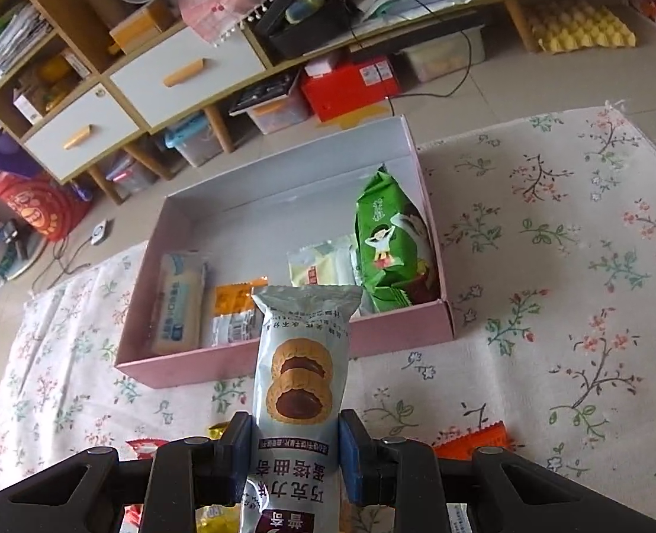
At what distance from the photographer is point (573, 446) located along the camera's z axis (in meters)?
0.190

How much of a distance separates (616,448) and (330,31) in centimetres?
93.4

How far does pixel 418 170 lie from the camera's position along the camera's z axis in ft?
0.979

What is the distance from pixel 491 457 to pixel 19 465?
45.6cm

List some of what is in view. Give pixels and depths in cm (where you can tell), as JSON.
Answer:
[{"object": "green packet", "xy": [391, 238], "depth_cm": 25.7}, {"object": "orange packet", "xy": [470, 439]}, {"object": "cream packet", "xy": [322, 267], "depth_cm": 31.2}, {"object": "pale blue cookie packet", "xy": [299, 374], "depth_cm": 12.1}, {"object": "pale biscuit packet", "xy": [177, 312], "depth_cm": 33.4}]

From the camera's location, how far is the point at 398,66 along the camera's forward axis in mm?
999

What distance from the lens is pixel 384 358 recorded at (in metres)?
0.269

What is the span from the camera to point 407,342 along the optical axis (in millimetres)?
261

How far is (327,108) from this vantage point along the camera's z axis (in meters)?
1.031

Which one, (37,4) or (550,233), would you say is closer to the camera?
(550,233)

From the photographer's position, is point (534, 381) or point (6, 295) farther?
point (6, 295)

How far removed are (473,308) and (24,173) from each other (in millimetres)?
1405

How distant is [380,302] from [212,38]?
2.833ft

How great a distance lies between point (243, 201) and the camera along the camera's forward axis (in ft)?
1.366

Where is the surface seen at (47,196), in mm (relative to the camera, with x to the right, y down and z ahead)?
(-934, -259, 1261)

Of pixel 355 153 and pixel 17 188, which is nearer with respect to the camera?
pixel 355 153

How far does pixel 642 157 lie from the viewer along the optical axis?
0.276 metres

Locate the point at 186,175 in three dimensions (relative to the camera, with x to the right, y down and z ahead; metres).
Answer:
(-0.397, -0.267, 1.200)
